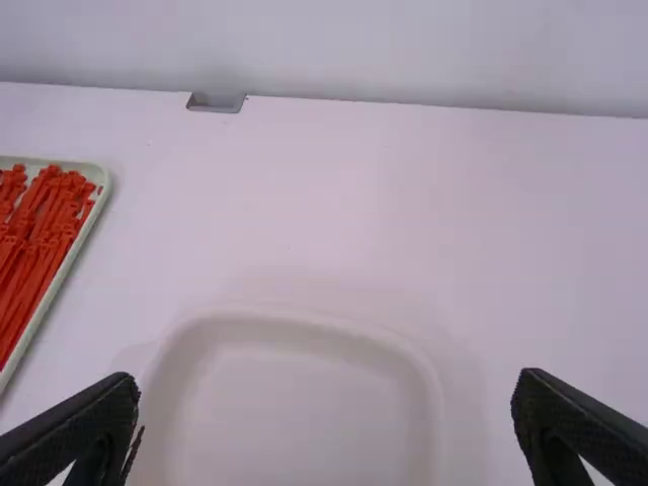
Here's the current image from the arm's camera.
**how far is the dish at (295, 396) away from the gripper tips**
around 19.5 centimeters

